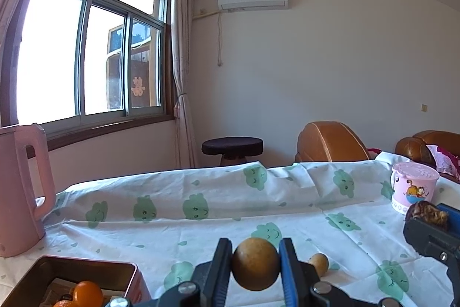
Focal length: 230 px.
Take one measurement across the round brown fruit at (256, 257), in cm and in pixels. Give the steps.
Physical span: about 2.8 cm
Edge pixels: (256, 237), (256, 291)
Span in the image = 291 - 237 = 54 px
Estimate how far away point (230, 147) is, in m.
1.991
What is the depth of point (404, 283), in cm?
20.2
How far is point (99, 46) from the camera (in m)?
1.111
